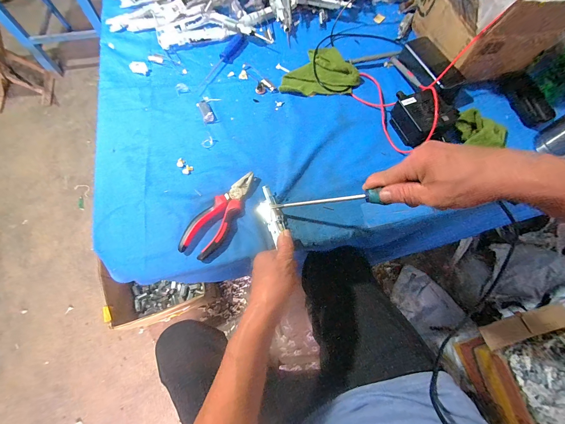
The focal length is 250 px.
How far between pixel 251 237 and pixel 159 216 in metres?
0.15

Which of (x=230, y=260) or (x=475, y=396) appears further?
(x=475, y=396)

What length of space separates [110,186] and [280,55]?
0.42m

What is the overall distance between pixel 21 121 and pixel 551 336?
2.31 meters

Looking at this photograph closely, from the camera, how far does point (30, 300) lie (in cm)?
96.6

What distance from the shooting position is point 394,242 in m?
0.97

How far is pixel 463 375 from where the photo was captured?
823 mm

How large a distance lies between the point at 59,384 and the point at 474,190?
4.183 ft

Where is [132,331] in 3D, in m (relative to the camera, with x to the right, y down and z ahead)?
(-0.537, 0.428, 0.910)

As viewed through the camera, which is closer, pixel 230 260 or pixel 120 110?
pixel 230 260

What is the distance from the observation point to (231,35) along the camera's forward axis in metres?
0.56

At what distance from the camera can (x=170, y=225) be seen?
0.41m

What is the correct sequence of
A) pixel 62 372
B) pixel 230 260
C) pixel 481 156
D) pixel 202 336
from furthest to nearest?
pixel 62 372
pixel 202 336
pixel 230 260
pixel 481 156

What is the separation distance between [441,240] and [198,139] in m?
0.89

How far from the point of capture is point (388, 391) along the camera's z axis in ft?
1.26

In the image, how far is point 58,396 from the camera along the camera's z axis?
85.1 centimetres

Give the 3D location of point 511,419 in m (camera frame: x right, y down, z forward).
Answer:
(0.600, 0.542, 0.665)

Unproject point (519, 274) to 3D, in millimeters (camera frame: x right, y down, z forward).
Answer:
(764, 202, 818)

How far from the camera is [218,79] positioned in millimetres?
519

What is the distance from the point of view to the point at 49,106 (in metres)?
1.30

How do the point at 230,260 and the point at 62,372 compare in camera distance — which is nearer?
the point at 230,260

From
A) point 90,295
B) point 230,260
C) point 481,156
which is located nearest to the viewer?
point 481,156

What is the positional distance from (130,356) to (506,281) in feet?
4.30
